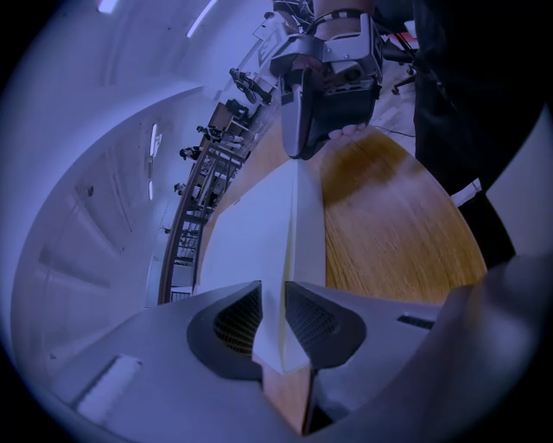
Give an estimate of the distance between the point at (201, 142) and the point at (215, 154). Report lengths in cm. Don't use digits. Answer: Three hundred ninety-seven centimetres.
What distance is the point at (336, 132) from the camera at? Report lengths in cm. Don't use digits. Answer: Fourteen centimetres.
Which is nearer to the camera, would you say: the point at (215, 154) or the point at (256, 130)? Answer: The point at (215, 154).
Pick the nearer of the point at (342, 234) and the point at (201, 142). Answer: The point at (342, 234).
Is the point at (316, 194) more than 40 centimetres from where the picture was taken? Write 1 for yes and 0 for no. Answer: 0
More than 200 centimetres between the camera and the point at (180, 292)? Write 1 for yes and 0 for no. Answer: 1
